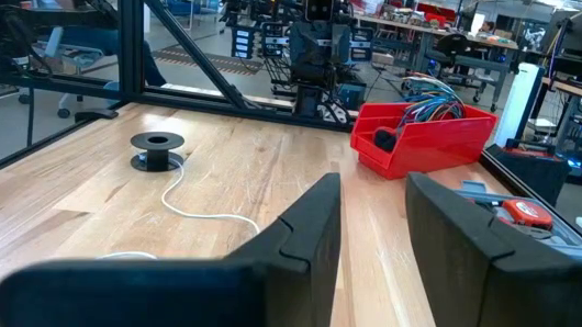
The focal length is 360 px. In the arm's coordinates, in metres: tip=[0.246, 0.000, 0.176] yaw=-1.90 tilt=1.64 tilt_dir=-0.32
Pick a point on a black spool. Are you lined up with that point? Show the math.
Black spool: at (156, 142)
Going straight down, the gripper lands: below the picture
Error right in the picture ≈ -0.233 m
Error up in the picture ≈ 0.354 m
Picture right, in the arm's axes = (cos(yaw), sin(yaw)) = (cos(-1.90), sin(-1.90)) = (-0.323, -0.946)
Picture up, in the arm's axes = (-sin(yaw), cos(yaw)) = (0.946, -0.323)
Move = error right × picture right + error up × picture up = -0.233 × (-0.323, -0.946) + 0.354 × (0.946, -0.323) = (0.410, 0.106) m
Goal = tip + move = (0.246, 0.000) + (0.410, 0.106) = (0.656, 0.106) m
Length of the move = √(0.410² + 0.106²) = 0.423 m
Lined up (within 0.02 m)? 0.423 ≥ 0.02, so no
